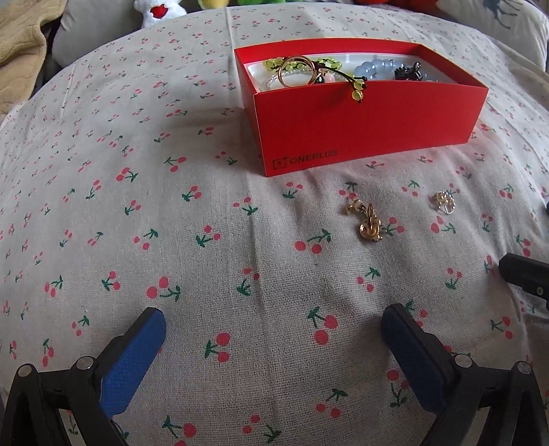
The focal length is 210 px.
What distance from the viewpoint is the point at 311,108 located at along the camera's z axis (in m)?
0.119

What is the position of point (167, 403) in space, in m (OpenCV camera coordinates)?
(-0.046, 0.074, 0.080)

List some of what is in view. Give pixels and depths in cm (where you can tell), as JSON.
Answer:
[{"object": "black clip", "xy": [410, 71], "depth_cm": 14.3}, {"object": "green bead bracelet", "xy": [329, 65]}, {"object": "blue bead bracelet", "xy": [377, 69]}]

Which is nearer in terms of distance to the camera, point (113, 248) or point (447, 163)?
point (113, 248)

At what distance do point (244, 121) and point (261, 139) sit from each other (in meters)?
0.064

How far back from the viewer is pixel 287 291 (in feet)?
0.358

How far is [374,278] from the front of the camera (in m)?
0.110

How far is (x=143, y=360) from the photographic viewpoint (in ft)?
0.255

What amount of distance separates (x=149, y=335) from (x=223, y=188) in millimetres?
89

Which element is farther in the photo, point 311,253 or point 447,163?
point 447,163

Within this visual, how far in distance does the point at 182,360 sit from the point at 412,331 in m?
0.094

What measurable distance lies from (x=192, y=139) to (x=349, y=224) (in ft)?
0.413

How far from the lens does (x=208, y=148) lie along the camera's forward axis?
0.162 m

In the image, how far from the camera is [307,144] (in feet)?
0.455

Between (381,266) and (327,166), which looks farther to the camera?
(327,166)

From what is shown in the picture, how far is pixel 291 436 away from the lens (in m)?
0.071

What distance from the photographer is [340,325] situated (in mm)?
98

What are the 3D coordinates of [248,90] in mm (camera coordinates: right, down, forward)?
(-15, -79, 124)
